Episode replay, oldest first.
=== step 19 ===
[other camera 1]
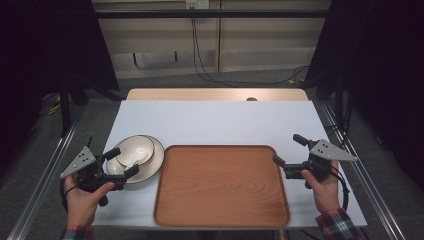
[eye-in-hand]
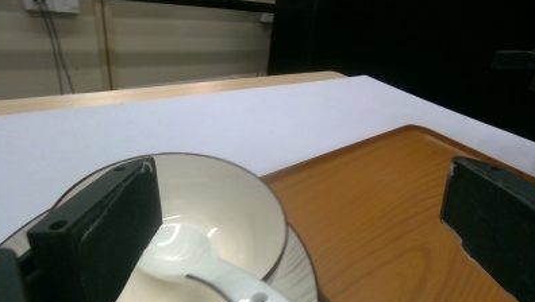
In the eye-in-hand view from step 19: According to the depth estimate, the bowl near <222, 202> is 0.197 m from the camera.
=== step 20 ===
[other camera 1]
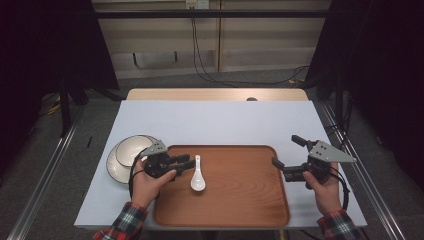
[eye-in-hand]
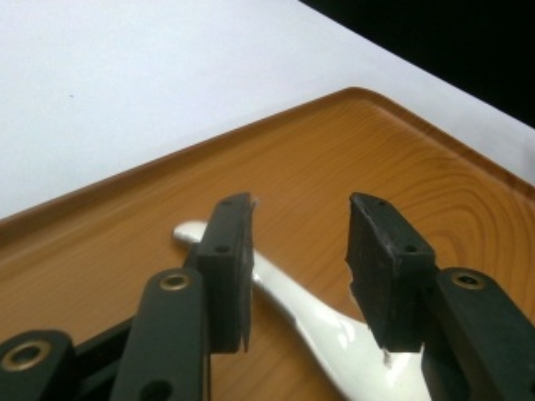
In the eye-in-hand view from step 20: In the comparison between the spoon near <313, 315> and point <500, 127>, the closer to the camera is the spoon near <313, 315>.
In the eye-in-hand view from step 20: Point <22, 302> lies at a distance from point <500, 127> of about 0.497 m.
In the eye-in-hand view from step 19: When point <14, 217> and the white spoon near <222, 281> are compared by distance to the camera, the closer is the white spoon near <222, 281>.
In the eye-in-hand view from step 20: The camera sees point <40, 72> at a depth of 0.232 m.
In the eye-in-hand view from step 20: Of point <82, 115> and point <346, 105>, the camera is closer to point <82, 115>.
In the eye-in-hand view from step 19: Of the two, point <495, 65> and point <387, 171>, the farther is point <495, 65>.
